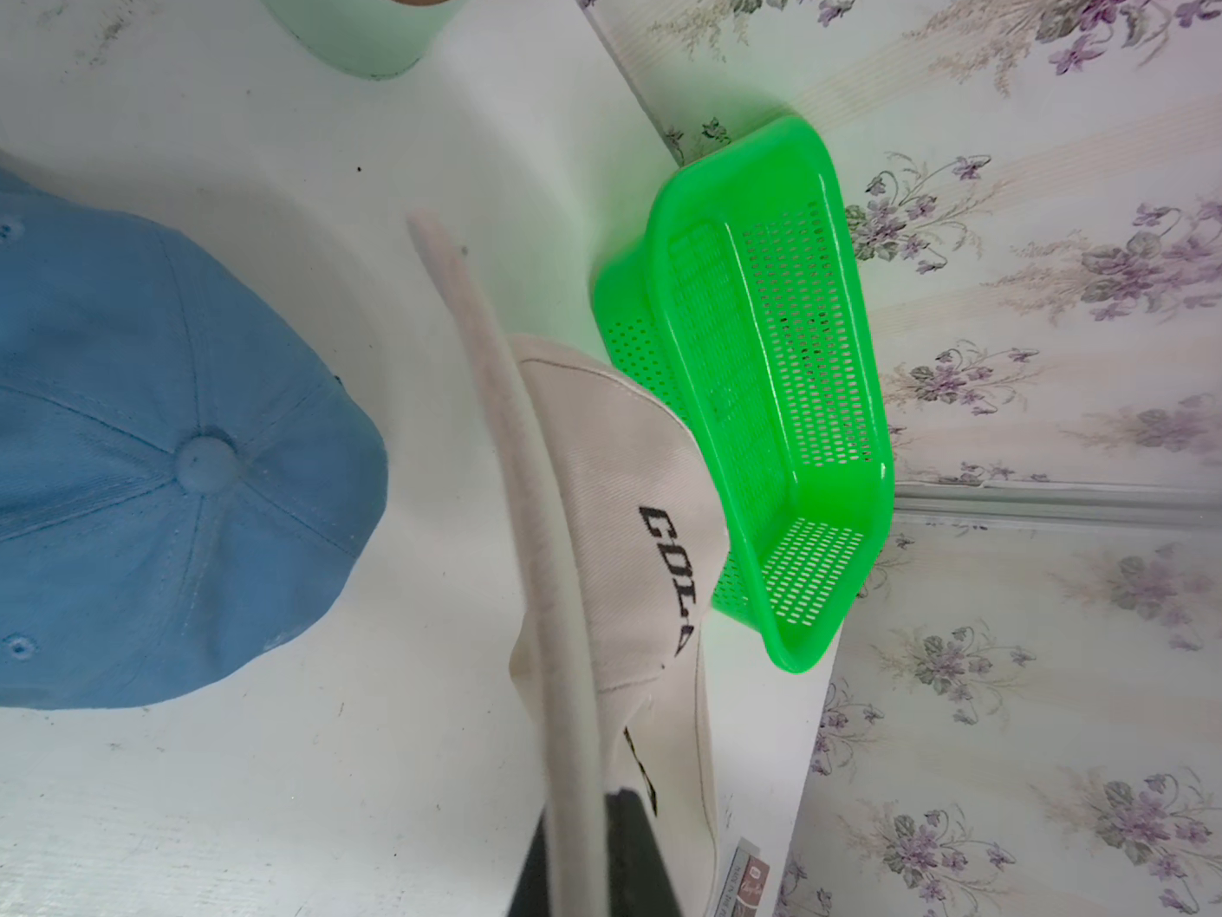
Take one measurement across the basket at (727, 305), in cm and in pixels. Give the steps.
True size ≈ 37.5 cm
Edge pixels: (695, 162), (816, 661)
Size in pixels = √((816 - 695)² + (661 - 162)²) = 513 px
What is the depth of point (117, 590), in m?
0.170
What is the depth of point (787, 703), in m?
0.655
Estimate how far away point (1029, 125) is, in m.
0.422
